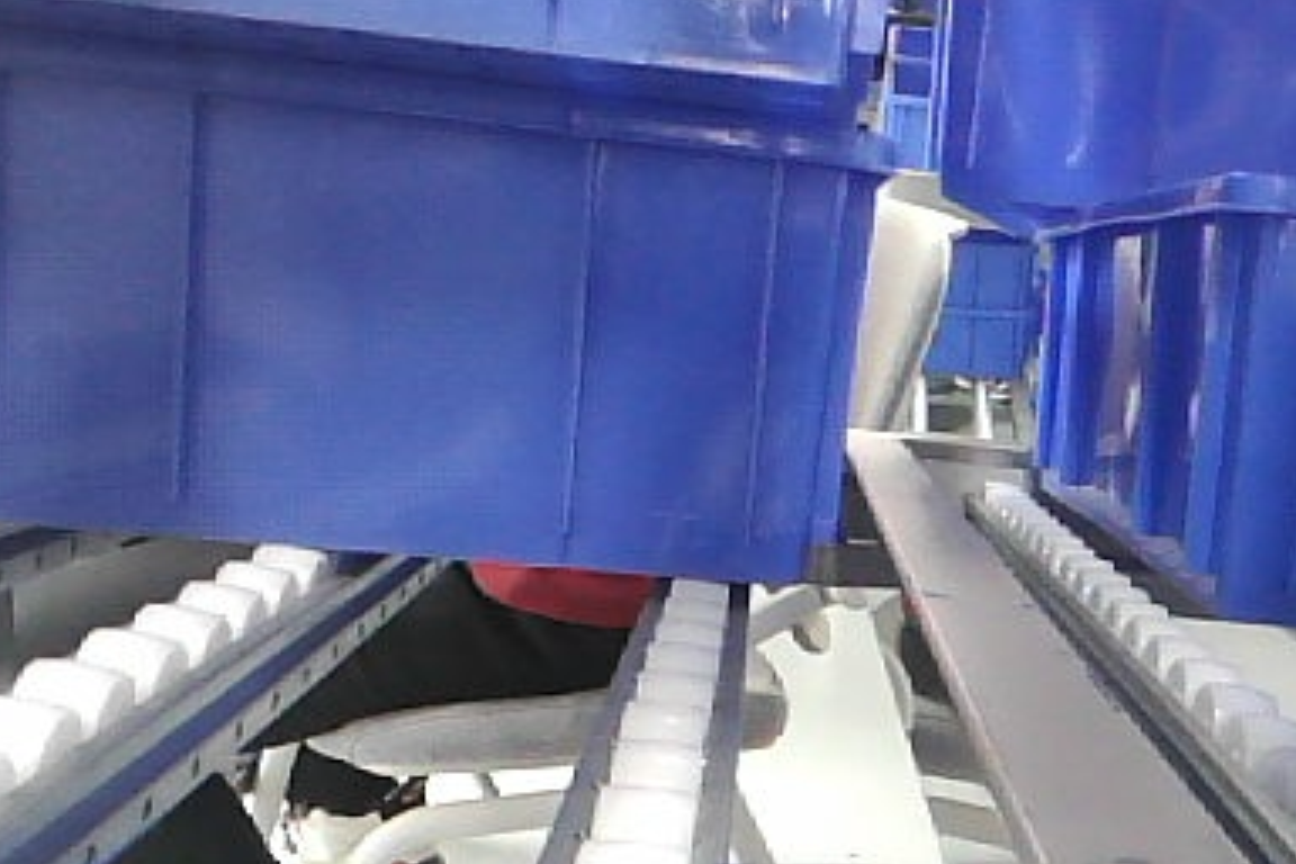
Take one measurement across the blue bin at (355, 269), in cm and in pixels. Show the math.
Real size: about 16.9 cm
Edge pixels: (326, 543), (377, 70)
Size in pixels = sqrt((377 - 326)^2 + (543 - 70)^2) = 476 px
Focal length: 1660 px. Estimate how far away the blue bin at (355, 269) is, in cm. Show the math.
Distance from the camera = focal length * real size / size in pixels = 1660 * 16.9 / 476 = 58.9 cm
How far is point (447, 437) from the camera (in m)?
0.60
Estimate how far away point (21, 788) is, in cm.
37.7
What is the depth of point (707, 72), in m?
0.53
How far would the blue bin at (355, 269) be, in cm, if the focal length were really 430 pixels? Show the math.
Distance from the camera = focal length * real size / size in pixels = 430 * 16.9 / 476 = 15.3 cm
